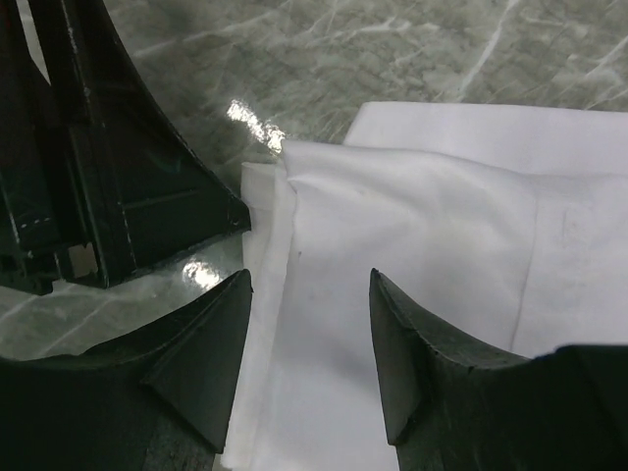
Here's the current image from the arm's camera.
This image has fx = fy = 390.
Input: Compare the depth of the spot at (21, 205) and the spot at (358, 130). Which is farther?
Output: The spot at (358, 130)
Input: Looking at this photo, what's the depth of the spot at (443, 258)? No need to be exact.
Output: 18 cm
Input: Nearer to camera: the spot at (304, 249), or the spot at (201, 146)?
Output: The spot at (304, 249)
Input: Please tell me whether the spot at (216, 443) or the spot at (316, 394) is farther from the camera.
Output: The spot at (316, 394)
